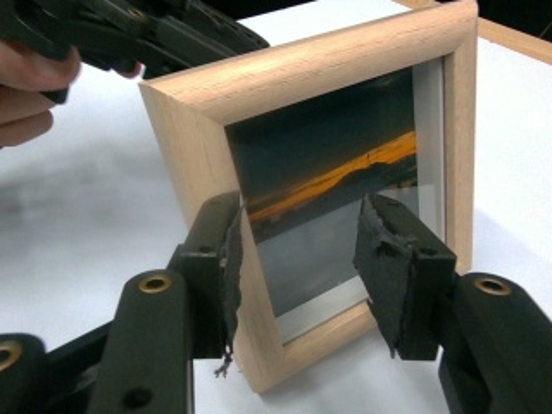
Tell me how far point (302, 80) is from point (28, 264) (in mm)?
185

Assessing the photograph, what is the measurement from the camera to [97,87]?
336 mm

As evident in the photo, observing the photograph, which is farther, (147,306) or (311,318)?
(311,318)

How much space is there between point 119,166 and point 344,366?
19.4cm

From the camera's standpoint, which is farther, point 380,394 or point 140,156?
point 140,156

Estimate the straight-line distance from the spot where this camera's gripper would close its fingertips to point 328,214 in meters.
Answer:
0.031

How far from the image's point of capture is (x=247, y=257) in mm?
114

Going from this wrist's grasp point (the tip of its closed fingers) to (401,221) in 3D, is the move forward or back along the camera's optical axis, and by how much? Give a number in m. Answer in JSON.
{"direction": "back", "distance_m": 0.026}

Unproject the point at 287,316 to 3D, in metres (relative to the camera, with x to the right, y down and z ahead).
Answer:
(0.004, 0.043, 0.149)

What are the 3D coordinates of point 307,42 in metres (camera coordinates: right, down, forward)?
(0.010, -0.052, 0.117)

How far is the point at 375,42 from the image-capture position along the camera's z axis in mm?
123

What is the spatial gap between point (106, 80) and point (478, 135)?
12.64 inches

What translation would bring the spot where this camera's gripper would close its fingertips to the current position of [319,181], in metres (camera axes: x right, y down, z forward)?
(0.011, -0.016, 0.028)

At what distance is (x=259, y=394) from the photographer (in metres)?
0.155

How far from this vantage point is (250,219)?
0.390ft

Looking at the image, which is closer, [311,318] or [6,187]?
[311,318]

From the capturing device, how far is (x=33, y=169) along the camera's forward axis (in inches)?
10.12

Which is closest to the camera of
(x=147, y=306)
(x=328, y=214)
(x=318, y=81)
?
(x=147, y=306)

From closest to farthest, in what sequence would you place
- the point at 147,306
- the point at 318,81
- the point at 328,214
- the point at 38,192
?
the point at 147,306, the point at 318,81, the point at 328,214, the point at 38,192

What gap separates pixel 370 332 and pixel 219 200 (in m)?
0.116

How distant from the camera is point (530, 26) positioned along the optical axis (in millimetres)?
1195

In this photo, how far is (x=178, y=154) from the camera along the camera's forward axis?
90 millimetres

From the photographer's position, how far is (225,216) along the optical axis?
8.4 centimetres

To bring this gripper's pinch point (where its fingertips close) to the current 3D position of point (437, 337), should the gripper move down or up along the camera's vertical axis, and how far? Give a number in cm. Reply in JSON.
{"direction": "down", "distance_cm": 2.0}

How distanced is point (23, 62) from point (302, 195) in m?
0.109

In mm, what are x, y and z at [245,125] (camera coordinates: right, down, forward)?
(-8, -21, 97)

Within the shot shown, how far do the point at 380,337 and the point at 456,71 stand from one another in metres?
0.116
